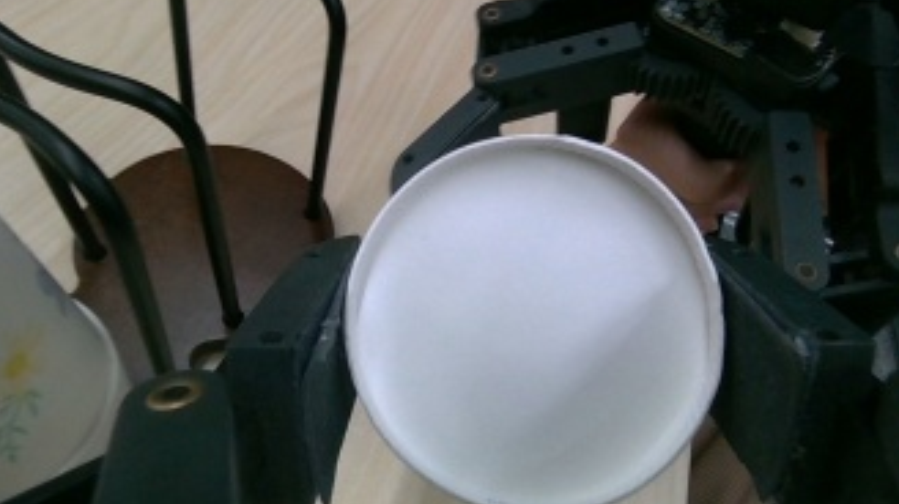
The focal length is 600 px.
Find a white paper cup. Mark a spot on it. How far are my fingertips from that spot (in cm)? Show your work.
Where the fingertips would meet: at (517, 280), depth ≈ 11.4 cm
White paper cup: at (535, 327), depth ≈ 8.4 cm
Ahead = object depth − fingertip depth = 8.4 − 11.4 = -3.0 cm
Right of the fingertips ≈ 0.0 cm
Down from the fingertips ≈ 0.5 cm
Straight-line distance = √(ahead² + right² + down²) = √((-3.0)² + 0.0² + 0.5²) = 3.0 cm
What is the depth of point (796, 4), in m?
0.14
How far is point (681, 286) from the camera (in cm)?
8.3
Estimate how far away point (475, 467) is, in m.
0.08
